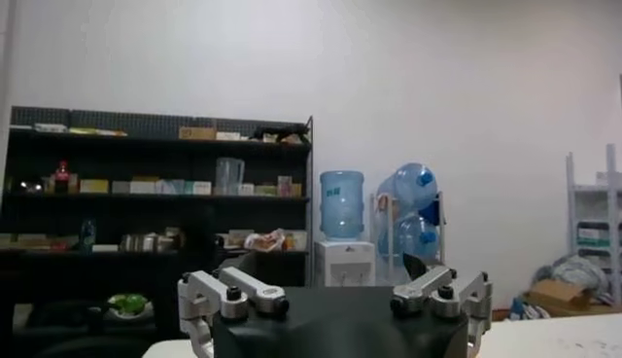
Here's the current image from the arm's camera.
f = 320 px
Operator: What depth does the camera see the spot at pixel column 360, row 281 at? Report lengths in m. Reply in plain English.
Robot: The distance from the camera to the spot at pixel column 360, row 281 is 1.78 metres.
Operator: Can you tell how far the spot at pixel column 426, row 24 is from the camera? Report lengths in m. Reply in plain English.
Robot: Looking through the camera, the spot at pixel column 426, row 24 is about 2.43 metres away.
Operator: How far away from the viewer does the spot at pixel column 353, row 109 sit? Report lengths in m. Reply in plain English.
Robot: The spot at pixel column 353, row 109 appears at a camera distance of 2.27 metres.
Operator: Let me know whether the spot at pixel column 458, row 219 is farther from the camera than 4 metres.
Robot: nope
Operator: Estimate the real-world distance between the spot at pixel column 458, row 219 and the spot at pixel column 426, row 24. Report lengths in m. Reply in plain English.
Robot: The 3D distance between the spot at pixel column 458, row 219 and the spot at pixel column 426, row 24 comes to 1.49 metres.
Operator: How long would a straight line from the spot at pixel column 523, row 15 to the spot at pixel column 545, row 53 be? Report lengths in m. Reply in plain English.
Robot: The distance of the spot at pixel column 523, row 15 from the spot at pixel column 545, row 53 is about 0.37 metres.
Operator: Length of the straight line joining the spot at pixel column 353, row 109 and the spot at pixel column 360, row 281? Report lengths in m. Reply in plain English.
Robot: Taking depth into account, the spot at pixel column 353, row 109 and the spot at pixel column 360, row 281 are 1.17 metres apart.
